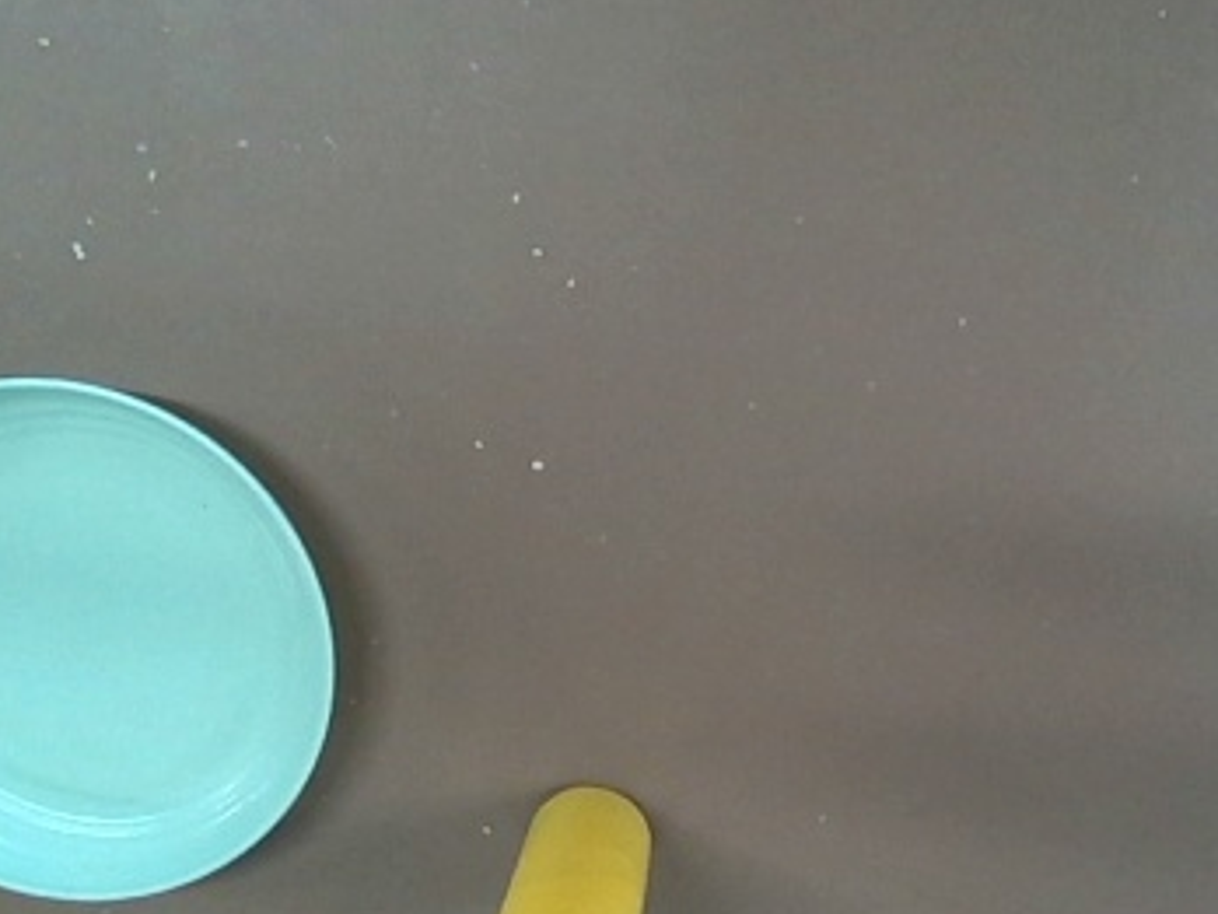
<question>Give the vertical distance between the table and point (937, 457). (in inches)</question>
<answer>0.0</answer>
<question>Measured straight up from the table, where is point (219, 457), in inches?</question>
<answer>0.9</answer>
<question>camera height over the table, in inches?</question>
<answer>19.5</answer>
